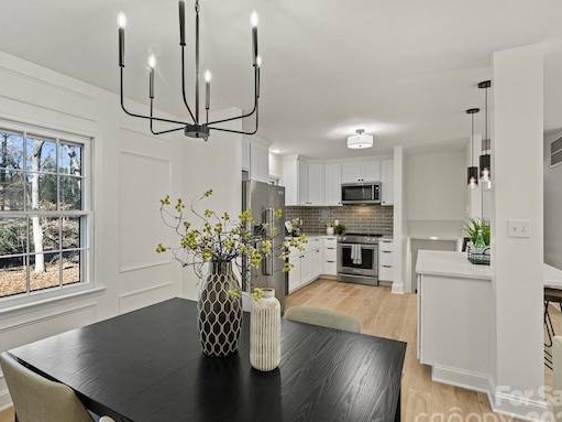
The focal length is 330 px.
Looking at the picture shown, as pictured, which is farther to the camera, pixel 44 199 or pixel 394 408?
pixel 44 199

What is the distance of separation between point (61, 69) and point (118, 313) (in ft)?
6.79

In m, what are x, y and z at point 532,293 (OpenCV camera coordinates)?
(1.59, 0.53, 2.19)

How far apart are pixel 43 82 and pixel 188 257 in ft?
6.70

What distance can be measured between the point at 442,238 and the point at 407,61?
423 cm

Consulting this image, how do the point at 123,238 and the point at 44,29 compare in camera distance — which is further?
the point at 123,238

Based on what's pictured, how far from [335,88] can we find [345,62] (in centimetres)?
48

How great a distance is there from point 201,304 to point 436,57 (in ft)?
7.39

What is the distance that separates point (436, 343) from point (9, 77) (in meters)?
3.68

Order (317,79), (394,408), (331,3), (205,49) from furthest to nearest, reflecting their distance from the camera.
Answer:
(317,79) → (205,49) → (331,3) → (394,408)

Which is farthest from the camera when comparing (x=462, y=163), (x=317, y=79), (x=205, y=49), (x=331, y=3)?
(x=462, y=163)

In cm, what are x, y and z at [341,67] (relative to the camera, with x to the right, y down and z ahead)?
(44, -106, 246)

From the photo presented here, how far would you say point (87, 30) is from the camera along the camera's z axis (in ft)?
6.08

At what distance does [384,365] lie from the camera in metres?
1.32

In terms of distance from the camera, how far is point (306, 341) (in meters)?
1.54

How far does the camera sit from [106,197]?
276 centimetres

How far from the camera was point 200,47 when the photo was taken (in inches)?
83.5

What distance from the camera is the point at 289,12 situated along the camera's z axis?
1768 millimetres

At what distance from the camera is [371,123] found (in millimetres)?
4005

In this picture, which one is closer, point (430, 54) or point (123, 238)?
point (430, 54)

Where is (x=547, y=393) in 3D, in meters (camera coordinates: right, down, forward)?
(1.87, 1.29, 2.43)

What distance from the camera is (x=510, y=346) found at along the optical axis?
2.23m

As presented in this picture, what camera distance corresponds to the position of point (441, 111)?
356cm
